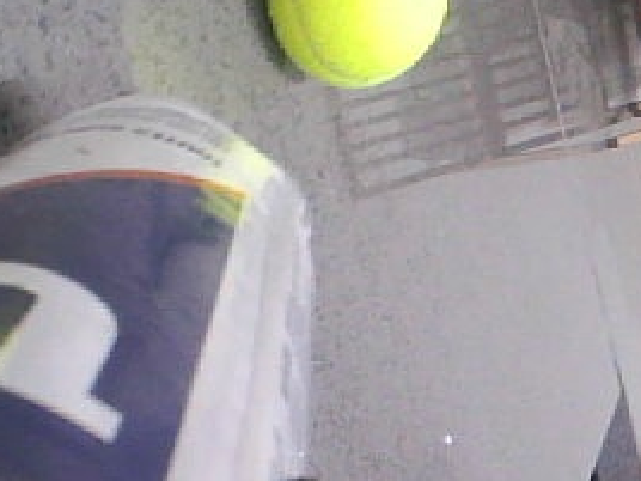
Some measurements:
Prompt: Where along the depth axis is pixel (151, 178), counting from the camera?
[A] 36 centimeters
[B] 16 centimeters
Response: B

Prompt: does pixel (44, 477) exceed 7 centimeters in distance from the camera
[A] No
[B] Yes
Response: B

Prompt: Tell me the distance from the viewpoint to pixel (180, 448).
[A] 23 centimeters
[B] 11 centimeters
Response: B

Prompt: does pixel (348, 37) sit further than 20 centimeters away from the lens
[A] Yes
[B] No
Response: A

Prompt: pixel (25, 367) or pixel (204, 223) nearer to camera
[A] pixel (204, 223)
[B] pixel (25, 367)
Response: B

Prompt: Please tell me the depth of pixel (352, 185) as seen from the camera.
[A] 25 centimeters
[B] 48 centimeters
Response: B

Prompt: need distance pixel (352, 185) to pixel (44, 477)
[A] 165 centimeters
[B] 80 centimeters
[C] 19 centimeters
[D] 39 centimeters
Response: D

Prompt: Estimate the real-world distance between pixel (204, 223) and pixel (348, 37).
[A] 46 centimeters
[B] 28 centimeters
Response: B

